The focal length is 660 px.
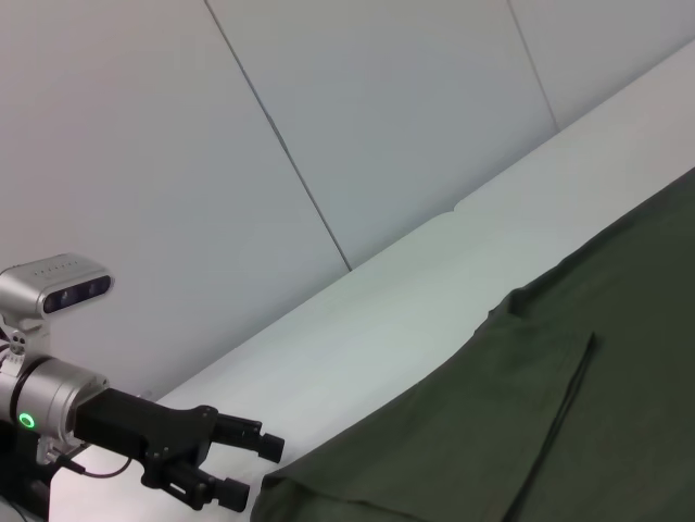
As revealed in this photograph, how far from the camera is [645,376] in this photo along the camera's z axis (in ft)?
1.37

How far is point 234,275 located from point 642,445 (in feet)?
1.91

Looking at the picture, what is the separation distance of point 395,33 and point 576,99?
0.31 metres

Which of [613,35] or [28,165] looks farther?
[613,35]

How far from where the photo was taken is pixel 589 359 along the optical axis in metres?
0.46

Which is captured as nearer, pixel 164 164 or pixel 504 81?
pixel 164 164

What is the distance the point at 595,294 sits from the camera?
53.0cm

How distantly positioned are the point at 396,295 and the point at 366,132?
0.853 feet

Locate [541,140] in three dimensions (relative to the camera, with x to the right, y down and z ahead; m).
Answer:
(0.281, -0.183, 0.989)

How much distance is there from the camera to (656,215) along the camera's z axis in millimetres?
597

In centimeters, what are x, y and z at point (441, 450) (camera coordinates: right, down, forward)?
(6.0, 12.7, 44.8)

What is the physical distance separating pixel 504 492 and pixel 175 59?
62.3cm

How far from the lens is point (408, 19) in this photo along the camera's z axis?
88.0 centimetres

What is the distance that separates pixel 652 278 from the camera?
0.51 metres

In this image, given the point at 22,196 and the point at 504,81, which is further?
the point at 504,81

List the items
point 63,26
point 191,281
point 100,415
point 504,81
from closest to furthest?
point 100,415, point 63,26, point 191,281, point 504,81

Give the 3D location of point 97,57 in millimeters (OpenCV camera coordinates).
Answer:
(-291, -234, 755)

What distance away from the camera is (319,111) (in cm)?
85.8

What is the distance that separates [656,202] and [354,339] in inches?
12.61

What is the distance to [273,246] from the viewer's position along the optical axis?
86.4 cm

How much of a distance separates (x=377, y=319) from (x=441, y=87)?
0.38 m

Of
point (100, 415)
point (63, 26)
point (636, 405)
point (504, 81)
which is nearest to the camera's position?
point (636, 405)

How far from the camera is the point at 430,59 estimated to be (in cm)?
90.1
